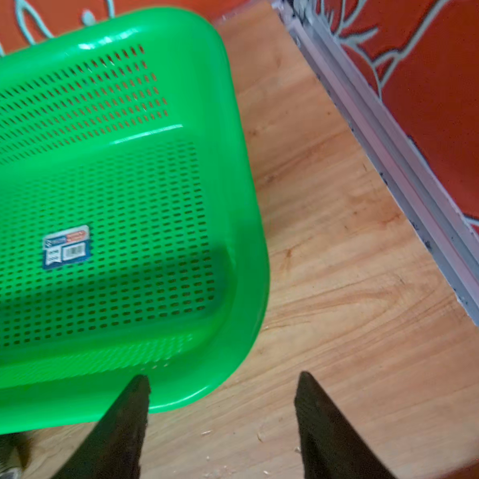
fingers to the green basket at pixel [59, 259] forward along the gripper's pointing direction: 7 inches
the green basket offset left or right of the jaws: Left 7 inches
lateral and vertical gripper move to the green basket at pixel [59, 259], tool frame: Left 7 inches, down 2 inches
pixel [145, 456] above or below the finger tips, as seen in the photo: Below
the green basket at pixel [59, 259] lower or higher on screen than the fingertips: Higher
